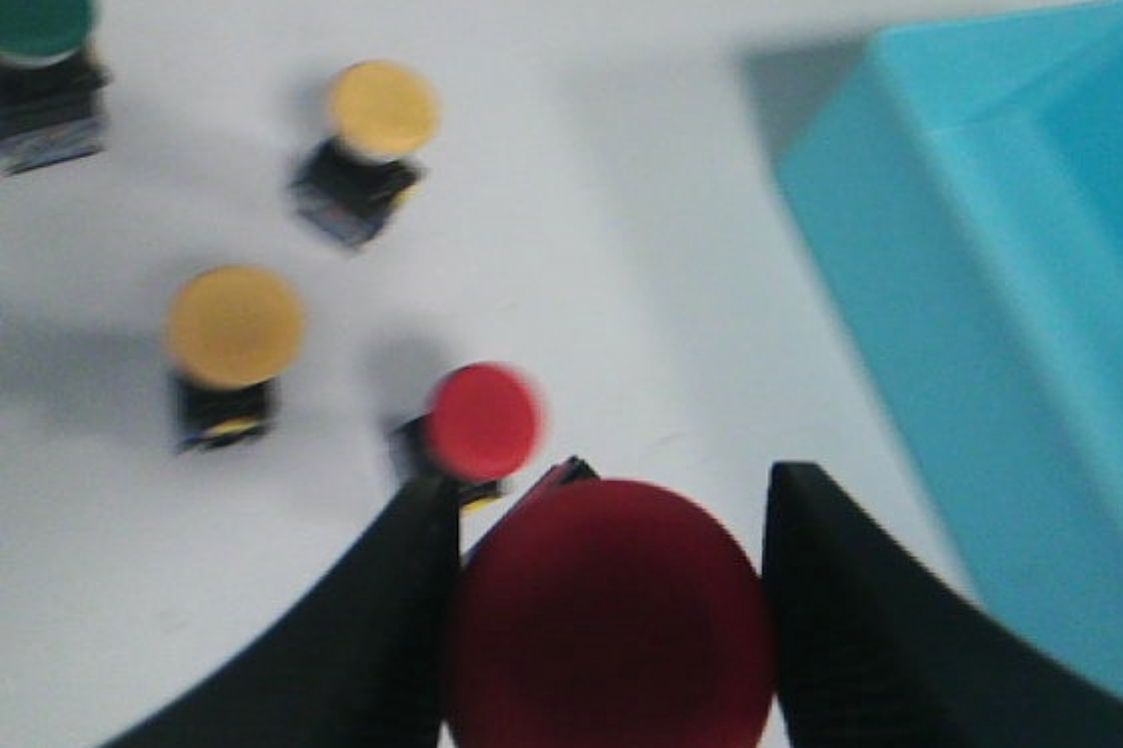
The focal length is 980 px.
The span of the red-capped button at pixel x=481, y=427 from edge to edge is 4 cm.
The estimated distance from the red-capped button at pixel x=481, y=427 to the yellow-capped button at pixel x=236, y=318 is 8 cm.
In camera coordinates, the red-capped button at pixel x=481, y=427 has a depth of 32 cm.
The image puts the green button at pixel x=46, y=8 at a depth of 32 cm.
